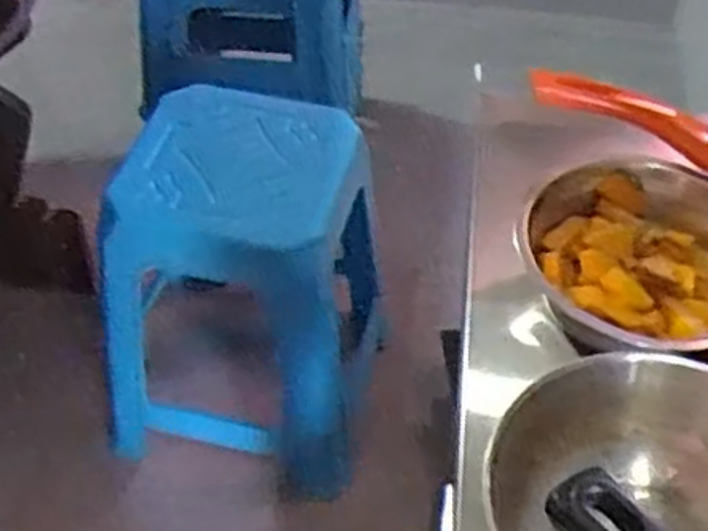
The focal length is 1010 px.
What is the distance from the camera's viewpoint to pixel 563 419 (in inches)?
23.44

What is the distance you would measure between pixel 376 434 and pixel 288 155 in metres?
0.512

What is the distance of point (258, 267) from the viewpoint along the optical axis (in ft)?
4.120

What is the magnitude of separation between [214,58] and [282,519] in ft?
2.946

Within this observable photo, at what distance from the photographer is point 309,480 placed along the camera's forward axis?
1493 millimetres

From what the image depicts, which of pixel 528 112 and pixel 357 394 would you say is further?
pixel 528 112

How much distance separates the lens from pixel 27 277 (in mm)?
1732

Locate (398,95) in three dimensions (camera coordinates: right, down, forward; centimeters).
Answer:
(10.3, -39.1, 231.9)

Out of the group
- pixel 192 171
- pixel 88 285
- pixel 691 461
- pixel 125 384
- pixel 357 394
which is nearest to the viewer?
pixel 691 461

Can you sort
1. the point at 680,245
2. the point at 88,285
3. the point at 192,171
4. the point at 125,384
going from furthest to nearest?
the point at 88,285, the point at 125,384, the point at 192,171, the point at 680,245

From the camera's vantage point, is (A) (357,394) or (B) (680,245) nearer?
(B) (680,245)

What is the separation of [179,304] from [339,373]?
11.21 inches

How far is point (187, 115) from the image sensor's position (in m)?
1.316

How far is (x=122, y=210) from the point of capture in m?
1.246

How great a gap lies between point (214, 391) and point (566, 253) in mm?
1046

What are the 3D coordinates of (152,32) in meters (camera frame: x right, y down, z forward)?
(-0.375, -0.433, 1.892)

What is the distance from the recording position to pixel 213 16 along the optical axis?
1850mm

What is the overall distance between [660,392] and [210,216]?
0.761m

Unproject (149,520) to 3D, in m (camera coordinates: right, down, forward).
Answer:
(-0.299, 0.373, 1.488)

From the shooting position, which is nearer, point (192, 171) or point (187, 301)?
point (192, 171)

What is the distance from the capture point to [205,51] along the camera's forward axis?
6.312 ft

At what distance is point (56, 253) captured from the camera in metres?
1.726

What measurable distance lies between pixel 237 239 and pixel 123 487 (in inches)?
19.21
